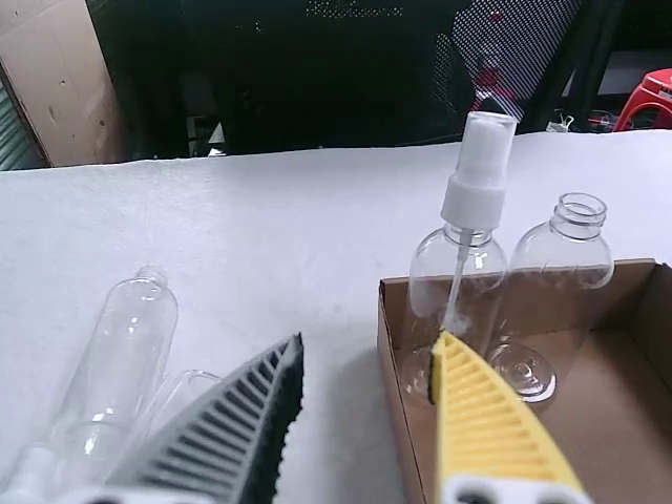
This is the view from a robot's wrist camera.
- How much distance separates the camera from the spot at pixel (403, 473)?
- 217 mm
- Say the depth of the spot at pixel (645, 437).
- 235 mm
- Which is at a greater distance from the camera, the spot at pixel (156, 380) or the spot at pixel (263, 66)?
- The spot at pixel (263, 66)
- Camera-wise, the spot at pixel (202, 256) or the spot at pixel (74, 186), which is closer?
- The spot at pixel (202, 256)
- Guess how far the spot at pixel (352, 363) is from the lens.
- 272 mm
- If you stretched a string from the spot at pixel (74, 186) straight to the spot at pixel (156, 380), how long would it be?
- 246 mm
